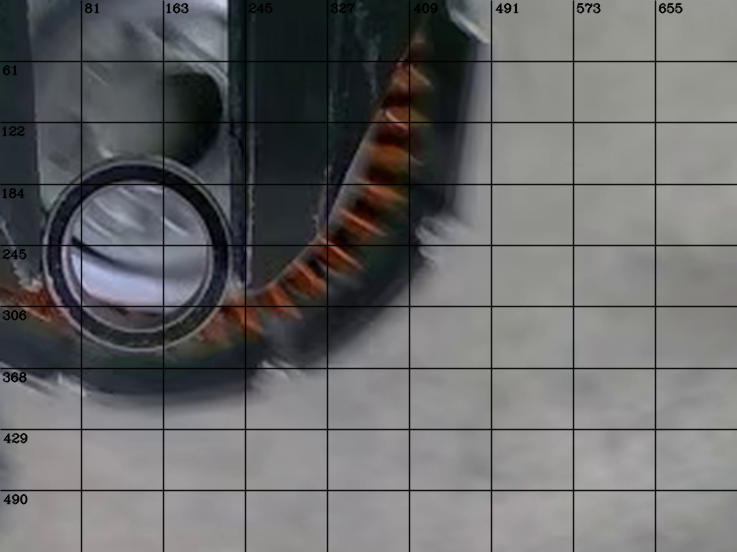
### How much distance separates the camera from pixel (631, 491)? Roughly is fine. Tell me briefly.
Roughly 24 cm.

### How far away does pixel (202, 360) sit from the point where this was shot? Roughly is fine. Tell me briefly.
Somewhere near 17 cm.

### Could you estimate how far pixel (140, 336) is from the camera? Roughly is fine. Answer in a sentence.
That's 11 cm.

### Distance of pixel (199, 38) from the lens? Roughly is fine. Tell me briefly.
14 cm.

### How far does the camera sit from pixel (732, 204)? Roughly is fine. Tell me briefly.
20 cm.

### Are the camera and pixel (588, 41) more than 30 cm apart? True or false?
False

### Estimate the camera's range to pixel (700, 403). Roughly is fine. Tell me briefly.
Estimated at 23 cm.

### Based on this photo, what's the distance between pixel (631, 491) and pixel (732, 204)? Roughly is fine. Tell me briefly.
About 7 cm, straight-line.

